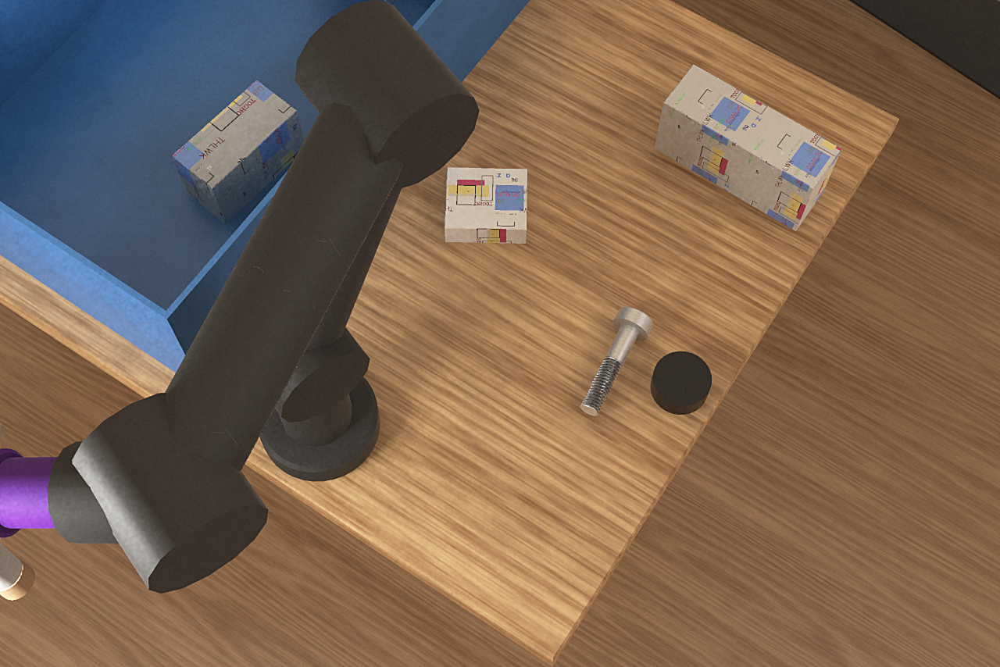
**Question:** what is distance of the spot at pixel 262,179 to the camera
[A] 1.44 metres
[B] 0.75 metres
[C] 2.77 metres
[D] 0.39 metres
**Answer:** A

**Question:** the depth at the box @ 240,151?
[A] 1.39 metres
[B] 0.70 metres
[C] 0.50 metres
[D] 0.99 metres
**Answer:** A

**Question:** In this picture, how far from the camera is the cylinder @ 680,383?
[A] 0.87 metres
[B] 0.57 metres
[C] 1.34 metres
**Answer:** C

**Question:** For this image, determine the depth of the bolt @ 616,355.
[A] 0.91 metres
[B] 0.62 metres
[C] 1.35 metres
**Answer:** C

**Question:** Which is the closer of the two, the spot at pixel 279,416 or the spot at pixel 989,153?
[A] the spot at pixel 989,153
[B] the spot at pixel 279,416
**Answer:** B

